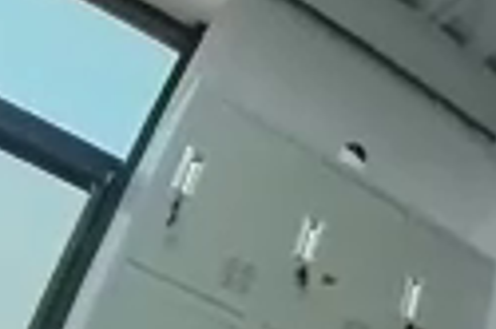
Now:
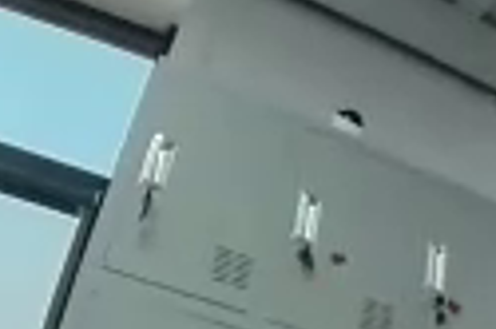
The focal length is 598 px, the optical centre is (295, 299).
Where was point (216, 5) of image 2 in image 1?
[245, 11]
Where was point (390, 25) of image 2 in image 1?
[403, 56]
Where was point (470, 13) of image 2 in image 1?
[476, 56]
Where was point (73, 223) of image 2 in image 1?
[84, 198]
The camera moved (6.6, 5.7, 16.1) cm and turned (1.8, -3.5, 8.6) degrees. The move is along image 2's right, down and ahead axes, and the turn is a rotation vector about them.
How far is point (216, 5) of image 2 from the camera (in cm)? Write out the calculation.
In image 1: (245, 11)
Lens distortion: too large to triangulate
Estimated depth ≈ 176.4 cm
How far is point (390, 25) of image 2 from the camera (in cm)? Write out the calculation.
In image 1: (403, 56)
Lens distortion: too large to triangulate
Estimated depth ≈ 194.2 cm
